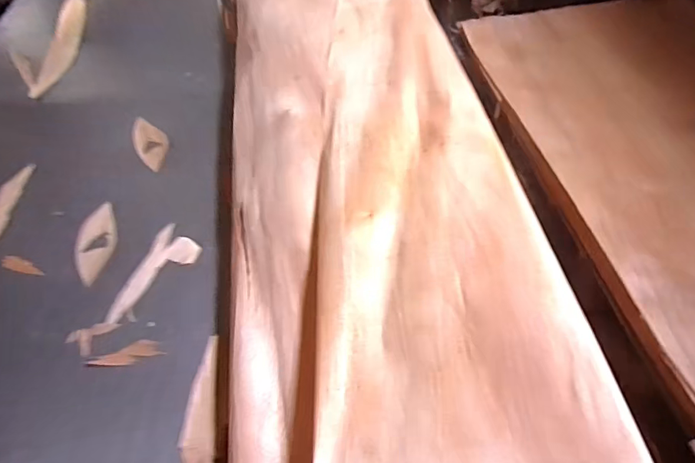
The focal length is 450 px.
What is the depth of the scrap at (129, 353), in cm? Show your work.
Endpoints: (86, 365), (157, 342)
Physical size ≈ 12.7 cm
Apparent size = √((157 - 86)² + (365 - 342)²) = 75 px
Distance = focal length · physical size / apparent size = 450 · 12.7 / 75 = 76.2 cm
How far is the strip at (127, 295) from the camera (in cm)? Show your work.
Endpoints: (194, 240), (80, 356)
Physical size ≈ 30.5 cm
Apparent size = √((194 - 80)² + (356 - 240)²) = 163 px
Distance = focal length · physical size / apparent size = 450 · 30.5 / 163 = 84.2 cm
